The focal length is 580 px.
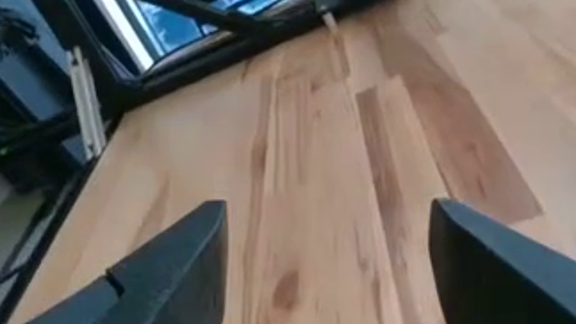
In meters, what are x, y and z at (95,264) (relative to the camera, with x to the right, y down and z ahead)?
(-0.160, 0.085, 0.485)

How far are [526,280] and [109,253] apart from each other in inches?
17.94

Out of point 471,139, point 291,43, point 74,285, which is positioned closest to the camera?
point 471,139

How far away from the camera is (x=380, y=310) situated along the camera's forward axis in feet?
1.014

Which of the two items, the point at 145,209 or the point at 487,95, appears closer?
the point at 487,95

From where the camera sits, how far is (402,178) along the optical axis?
394 mm

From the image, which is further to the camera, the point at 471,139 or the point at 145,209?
the point at 145,209

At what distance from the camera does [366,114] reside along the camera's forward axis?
0.489 m

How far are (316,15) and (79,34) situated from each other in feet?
1.006

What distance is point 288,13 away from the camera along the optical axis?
757mm

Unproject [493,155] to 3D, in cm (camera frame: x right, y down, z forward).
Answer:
(13.1, -0.4, 37.1)

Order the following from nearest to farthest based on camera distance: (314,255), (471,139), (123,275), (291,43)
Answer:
(123,275)
(314,255)
(471,139)
(291,43)

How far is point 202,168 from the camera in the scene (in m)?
0.544

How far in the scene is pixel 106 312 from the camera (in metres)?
0.065

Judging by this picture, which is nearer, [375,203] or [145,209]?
[375,203]

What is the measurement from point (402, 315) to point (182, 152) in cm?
34.9

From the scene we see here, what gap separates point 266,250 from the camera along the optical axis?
39.7 cm

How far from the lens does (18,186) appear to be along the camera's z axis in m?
3.389

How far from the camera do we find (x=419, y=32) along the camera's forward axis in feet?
1.879

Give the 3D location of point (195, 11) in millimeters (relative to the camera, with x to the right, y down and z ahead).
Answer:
(-116, -189, 715)

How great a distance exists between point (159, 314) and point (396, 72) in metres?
0.483

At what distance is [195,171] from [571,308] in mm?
491
